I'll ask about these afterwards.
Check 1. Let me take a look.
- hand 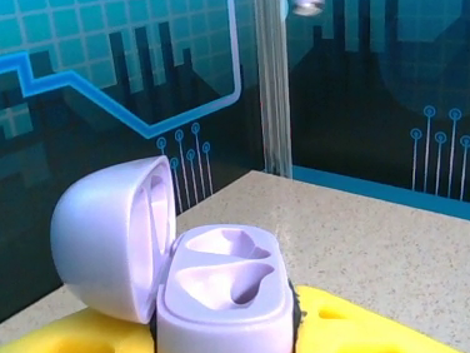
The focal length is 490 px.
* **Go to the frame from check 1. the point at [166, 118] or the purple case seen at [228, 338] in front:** The purple case seen at [228, 338].
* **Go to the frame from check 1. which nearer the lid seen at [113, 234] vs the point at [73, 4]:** The lid seen at [113, 234].
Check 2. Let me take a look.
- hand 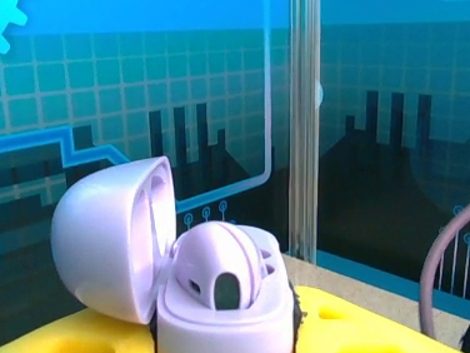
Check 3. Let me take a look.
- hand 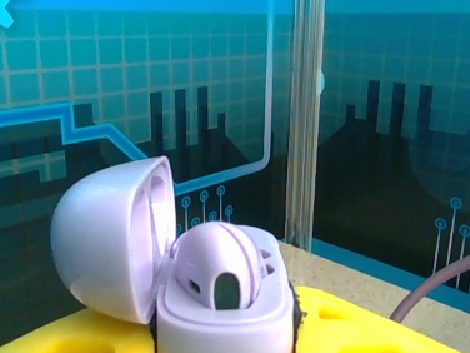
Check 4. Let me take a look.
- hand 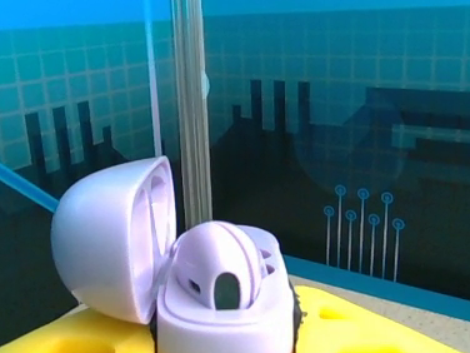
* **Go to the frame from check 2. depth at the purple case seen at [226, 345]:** 2.5 inches.
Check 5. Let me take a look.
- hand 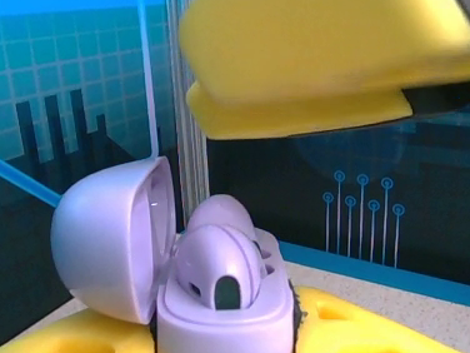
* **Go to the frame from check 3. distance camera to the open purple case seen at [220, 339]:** 2.5 inches.
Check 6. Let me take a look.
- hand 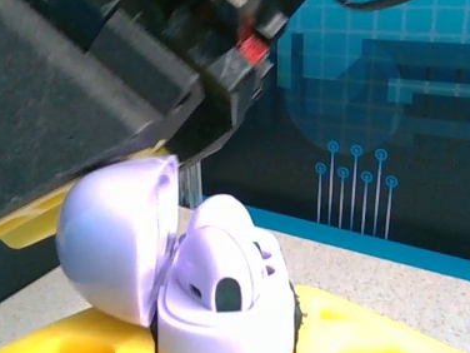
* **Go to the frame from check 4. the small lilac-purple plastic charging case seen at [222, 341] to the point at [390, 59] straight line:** 26.7 inches.
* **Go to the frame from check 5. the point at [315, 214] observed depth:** 32.1 inches.
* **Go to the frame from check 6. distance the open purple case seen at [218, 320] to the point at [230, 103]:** 2.3 inches.
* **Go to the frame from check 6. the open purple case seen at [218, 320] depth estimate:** 2.6 inches.
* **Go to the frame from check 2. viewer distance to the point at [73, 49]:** 21.9 inches.
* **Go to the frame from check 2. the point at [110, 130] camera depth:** 24.2 inches.
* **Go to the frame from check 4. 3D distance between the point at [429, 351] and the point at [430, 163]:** 26.5 inches.
